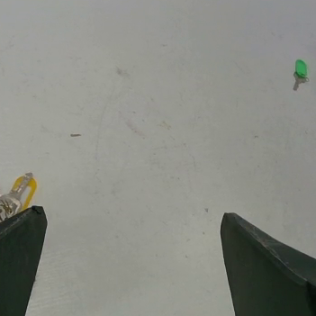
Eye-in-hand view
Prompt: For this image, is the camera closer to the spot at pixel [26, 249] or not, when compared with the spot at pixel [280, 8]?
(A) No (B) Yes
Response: (B)

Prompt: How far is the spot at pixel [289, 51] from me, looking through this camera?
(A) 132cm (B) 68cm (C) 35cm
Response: (B)

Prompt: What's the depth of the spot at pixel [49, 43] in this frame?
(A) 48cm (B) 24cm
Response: (A)

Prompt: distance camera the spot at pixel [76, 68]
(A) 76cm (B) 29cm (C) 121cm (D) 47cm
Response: (D)

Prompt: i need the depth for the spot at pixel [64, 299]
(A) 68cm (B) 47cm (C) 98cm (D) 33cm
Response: (D)

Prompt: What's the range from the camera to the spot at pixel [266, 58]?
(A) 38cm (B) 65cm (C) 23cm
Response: (B)

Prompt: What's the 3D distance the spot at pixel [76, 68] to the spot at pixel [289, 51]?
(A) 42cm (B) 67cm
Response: (A)

